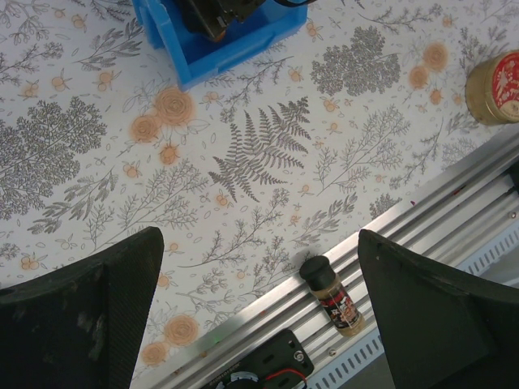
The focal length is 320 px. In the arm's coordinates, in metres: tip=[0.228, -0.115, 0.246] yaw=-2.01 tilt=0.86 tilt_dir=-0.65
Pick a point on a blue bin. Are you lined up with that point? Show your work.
Blue bin: pixel (206, 64)
Where the gripper would land, going straight down: (215, 204)
Gap right in the image ≈ -0.014 m
Gap up in the image ≈ 0.145 m
Image right, in the arm's axes = (cos(yaw), sin(yaw)) = (cos(-2.01), sin(-2.01)) = (-0.425, -0.905)
Image up, in the arm's axes = (-sin(yaw), cos(yaw)) = (0.905, -0.425)
Move = gap right * image right + gap up * image up = -0.014 * (-0.425, -0.905) + 0.145 * (0.905, -0.425) = (0.137, -0.049) m
New position = tip + move = (0.228, -0.115) + (0.137, -0.049) = (0.365, -0.164) m
Distance to move = sqrt(0.137^2 + (-0.049)^2) = 0.145 m
Lined up (within 0.02 m)? 0.145 >= 0.02, so no
